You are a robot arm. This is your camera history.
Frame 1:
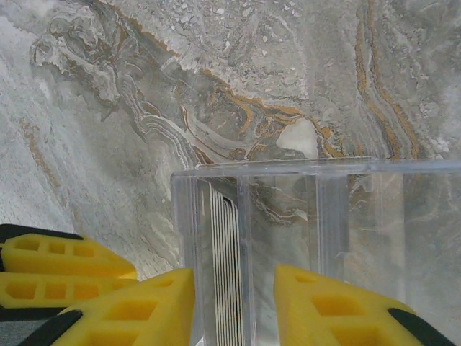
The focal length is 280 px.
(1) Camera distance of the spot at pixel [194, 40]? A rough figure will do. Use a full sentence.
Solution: From the lens, the spot at pixel [194, 40] is about 16 centimetres away.
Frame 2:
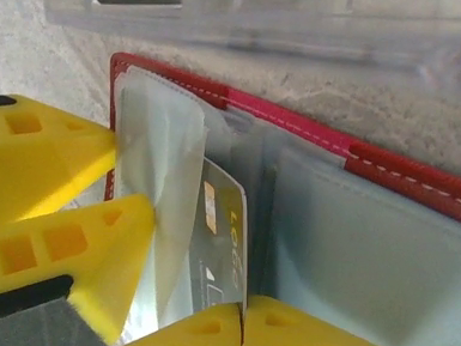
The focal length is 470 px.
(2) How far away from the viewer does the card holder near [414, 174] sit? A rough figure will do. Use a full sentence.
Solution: From the lens, the card holder near [414, 174] is about 9 centimetres away.
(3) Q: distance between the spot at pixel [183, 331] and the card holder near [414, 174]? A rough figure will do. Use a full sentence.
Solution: The actual distance between the spot at pixel [183, 331] and the card holder near [414, 174] is close to 5 centimetres.
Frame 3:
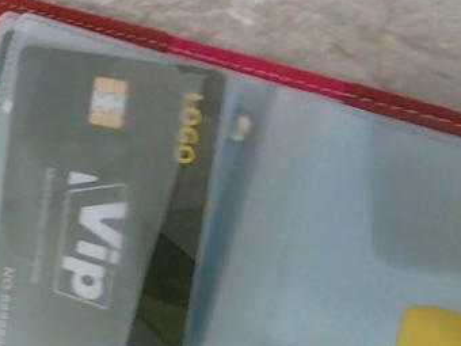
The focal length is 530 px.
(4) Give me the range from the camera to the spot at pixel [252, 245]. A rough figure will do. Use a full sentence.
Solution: The range from the camera to the spot at pixel [252, 245] is 12 centimetres.
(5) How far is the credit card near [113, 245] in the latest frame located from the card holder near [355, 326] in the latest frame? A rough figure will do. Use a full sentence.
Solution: Measured in 3D, the distance from the credit card near [113, 245] in the latest frame to the card holder near [355, 326] in the latest frame is 6 centimetres.
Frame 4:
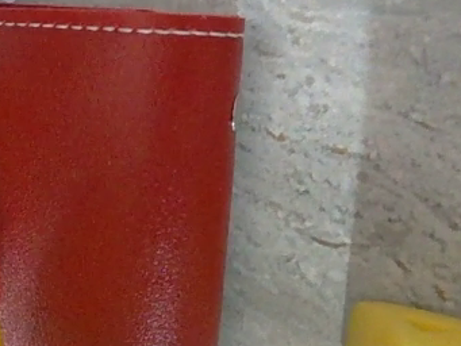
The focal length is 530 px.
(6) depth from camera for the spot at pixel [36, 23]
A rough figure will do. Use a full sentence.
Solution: The z-distance from the camera to the spot at pixel [36, 23] is 9 centimetres.
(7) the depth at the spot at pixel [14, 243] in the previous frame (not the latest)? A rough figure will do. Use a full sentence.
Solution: The camera is separated from the spot at pixel [14, 243] in the previous frame (not the latest) by 13 centimetres.
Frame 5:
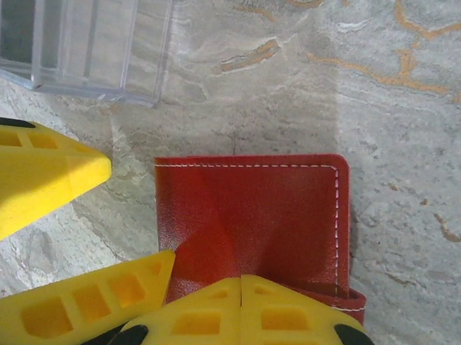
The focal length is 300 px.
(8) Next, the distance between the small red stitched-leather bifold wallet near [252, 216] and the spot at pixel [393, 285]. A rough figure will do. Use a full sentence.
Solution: The distance of the small red stitched-leather bifold wallet near [252, 216] from the spot at pixel [393, 285] is about 5 centimetres.
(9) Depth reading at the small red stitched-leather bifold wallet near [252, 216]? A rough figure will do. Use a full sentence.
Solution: Seen from the camera, the small red stitched-leather bifold wallet near [252, 216] lies at a depth of 10 centimetres.
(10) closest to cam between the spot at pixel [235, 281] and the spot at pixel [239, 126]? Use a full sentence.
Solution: In this photo, of the spot at pixel [235, 281] and the spot at pixel [239, 126], the one closer to the camera is the spot at pixel [235, 281].
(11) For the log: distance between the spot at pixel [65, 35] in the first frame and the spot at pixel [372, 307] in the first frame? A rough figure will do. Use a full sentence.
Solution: The spot at pixel [65, 35] in the first frame and the spot at pixel [372, 307] in the first frame sit about 25 centimetres from each other.
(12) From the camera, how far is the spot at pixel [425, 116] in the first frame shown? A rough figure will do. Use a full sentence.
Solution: The spot at pixel [425, 116] in the first frame shown is at a depth of 12 centimetres.
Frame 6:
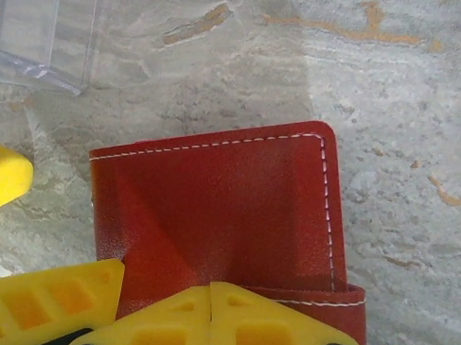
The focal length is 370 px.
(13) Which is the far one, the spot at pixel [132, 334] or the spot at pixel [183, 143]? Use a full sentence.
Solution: Between the spot at pixel [132, 334] and the spot at pixel [183, 143], the more distant from the lens is the spot at pixel [183, 143].
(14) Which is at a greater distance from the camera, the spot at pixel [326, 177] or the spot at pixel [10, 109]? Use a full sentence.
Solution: Measured from the camera, the farther of the spot at pixel [326, 177] and the spot at pixel [10, 109] is the spot at pixel [10, 109].
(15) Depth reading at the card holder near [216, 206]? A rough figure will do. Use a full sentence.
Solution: The distance between the lens and the card holder near [216, 206] is 10 centimetres.
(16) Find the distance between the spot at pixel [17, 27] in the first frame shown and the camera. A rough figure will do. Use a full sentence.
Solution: The spot at pixel [17, 27] in the first frame shown sits 23 centimetres from the camera.
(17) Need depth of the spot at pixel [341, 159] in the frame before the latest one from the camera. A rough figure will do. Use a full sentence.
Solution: The spot at pixel [341, 159] in the frame before the latest one lies at roughly 9 centimetres from the camera.
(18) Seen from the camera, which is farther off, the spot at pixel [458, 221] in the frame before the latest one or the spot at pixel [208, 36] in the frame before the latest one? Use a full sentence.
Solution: Given the spot at pixel [458, 221] in the frame before the latest one and the spot at pixel [208, 36] in the frame before the latest one, the farther one from the lens is the spot at pixel [208, 36] in the frame before the latest one.
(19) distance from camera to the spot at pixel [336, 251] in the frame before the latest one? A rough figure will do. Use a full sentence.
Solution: In camera coordinates, the spot at pixel [336, 251] in the frame before the latest one has a depth of 9 centimetres.
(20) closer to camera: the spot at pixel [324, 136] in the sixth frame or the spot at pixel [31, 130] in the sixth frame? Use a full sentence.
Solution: Looking at the spot at pixel [324, 136] in the sixth frame and the spot at pixel [31, 130] in the sixth frame, what sits nearer the lens is the spot at pixel [324, 136] in the sixth frame.
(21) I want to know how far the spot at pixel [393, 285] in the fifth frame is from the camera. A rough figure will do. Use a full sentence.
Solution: In camera coordinates, the spot at pixel [393, 285] in the fifth frame has a depth of 10 centimetres.
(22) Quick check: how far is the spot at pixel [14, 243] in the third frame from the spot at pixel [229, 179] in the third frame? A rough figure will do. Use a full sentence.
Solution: From the spot at pixel [14, 243] in the third frame to the spot at pixel [229, 179] in the third frame it is 6 centimetres.
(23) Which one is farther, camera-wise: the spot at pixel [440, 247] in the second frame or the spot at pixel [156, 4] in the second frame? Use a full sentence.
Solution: Between the spot at pixel [156, 4] in the second frame and the spot at pixel [440, 247] in the second frame, the one that lies farther from the camera is the spot at pixel [156, 4] in the second frame.
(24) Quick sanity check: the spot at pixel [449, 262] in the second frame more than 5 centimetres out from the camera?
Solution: yep
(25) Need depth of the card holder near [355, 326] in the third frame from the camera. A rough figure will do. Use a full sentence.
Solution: The range from the camera to the card holder near [355, 326] in the third frame is 11 centimetres.
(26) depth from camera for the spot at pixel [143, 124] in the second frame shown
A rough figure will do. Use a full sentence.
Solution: Relative to the camera, the spot at pixel [143, 124] in the second frame shown sits at a depth of 14 centimetres.
